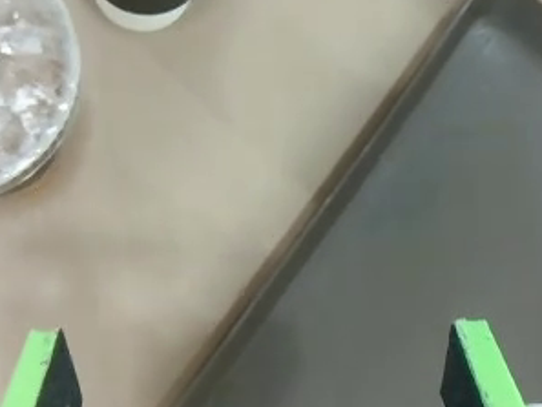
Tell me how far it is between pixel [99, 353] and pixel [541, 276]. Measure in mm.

My estimate is 292 mm.

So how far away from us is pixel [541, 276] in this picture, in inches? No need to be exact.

Pixel [541, 276] sits about 17 in away.

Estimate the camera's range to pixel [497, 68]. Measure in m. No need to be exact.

0.44 m from the camera.

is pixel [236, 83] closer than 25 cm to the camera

no

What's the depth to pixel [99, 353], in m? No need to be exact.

Approximately 0.36 m.

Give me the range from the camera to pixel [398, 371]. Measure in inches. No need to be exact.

I'd estimate 16 in.

